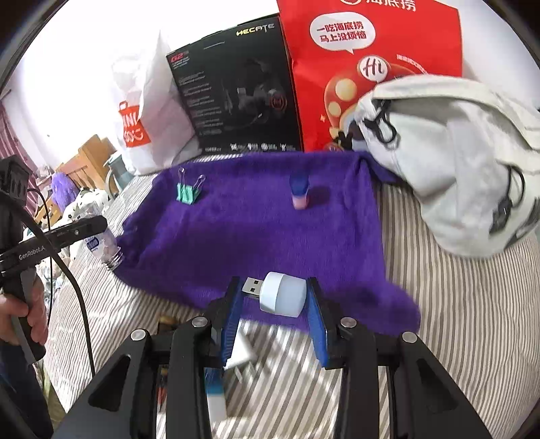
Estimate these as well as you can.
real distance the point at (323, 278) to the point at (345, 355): 13.0 cm.
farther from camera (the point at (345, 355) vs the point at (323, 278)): The point at (323, 278).
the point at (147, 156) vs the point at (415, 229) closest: The point at (415, 229).
